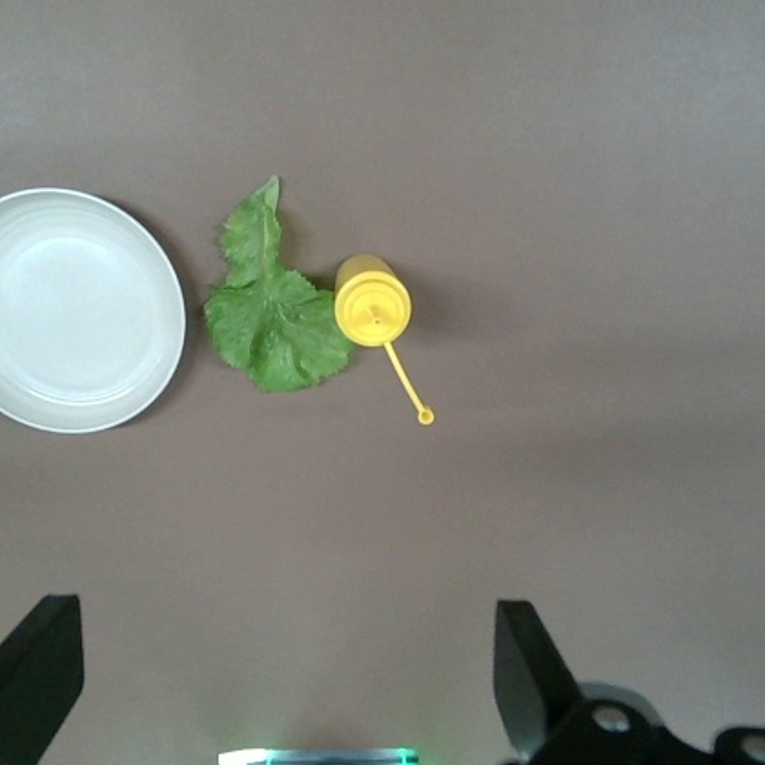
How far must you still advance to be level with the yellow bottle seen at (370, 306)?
Roughly 278 millimetres.
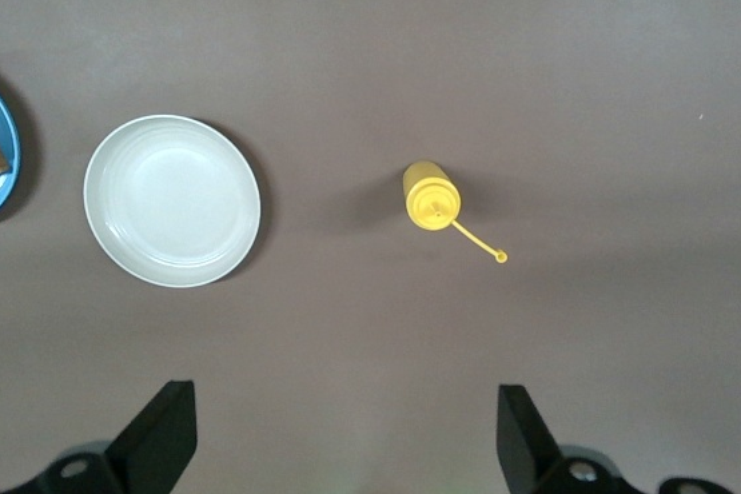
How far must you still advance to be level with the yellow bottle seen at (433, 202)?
Roughly 292 millimetres.
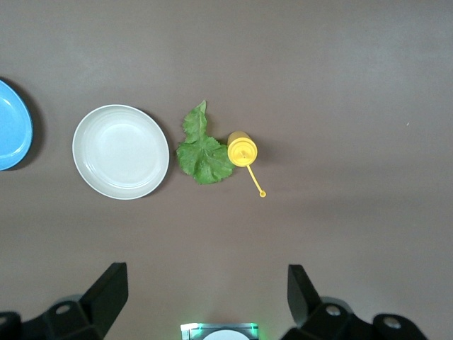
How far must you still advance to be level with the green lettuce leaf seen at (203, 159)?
Roughly 413 millimetres.
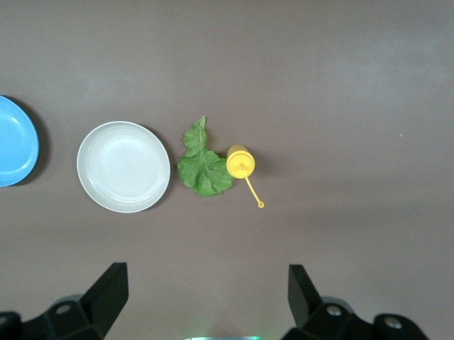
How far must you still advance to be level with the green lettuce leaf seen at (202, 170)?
Roughly 430 millimetres.
